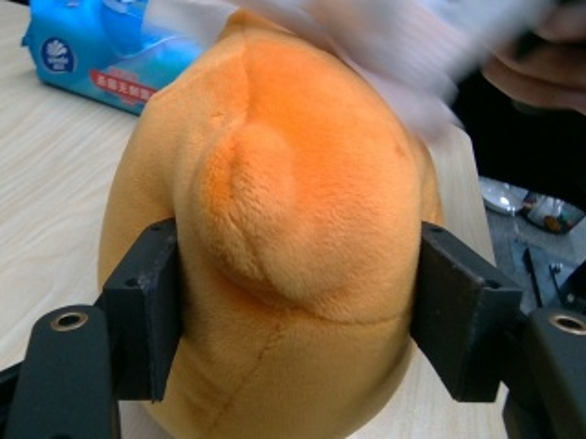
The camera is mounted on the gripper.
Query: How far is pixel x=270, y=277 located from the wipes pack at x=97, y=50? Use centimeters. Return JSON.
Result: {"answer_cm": 29.6}
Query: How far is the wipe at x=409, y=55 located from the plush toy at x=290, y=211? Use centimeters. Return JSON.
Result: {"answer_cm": 6.8}
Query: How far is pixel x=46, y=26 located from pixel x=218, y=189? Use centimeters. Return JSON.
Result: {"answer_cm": 31.8}
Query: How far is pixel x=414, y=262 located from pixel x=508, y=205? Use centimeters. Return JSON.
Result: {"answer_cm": 164.5}
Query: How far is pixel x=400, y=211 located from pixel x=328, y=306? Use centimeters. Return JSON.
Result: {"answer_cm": 2.3}
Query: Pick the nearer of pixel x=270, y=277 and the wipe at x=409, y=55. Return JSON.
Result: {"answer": "pixel x=270, y=277"}
